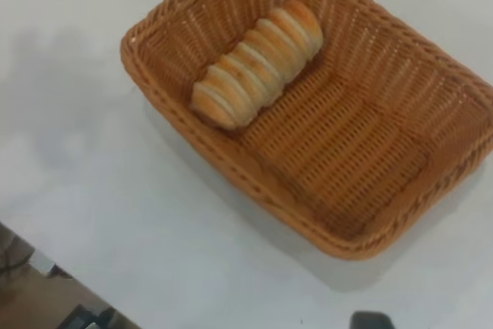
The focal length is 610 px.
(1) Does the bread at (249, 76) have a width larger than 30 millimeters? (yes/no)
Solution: Yes
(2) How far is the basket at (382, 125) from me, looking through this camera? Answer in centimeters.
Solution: Roughly 57.6 centimeters from the viewpoint.
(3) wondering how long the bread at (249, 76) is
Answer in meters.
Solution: It comes to about 0.144 meters.
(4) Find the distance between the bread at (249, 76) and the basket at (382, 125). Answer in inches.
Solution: approx 5.3 inches
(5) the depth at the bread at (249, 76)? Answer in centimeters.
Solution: The bread at (249, 76) sits about 55.9 centimeters away.
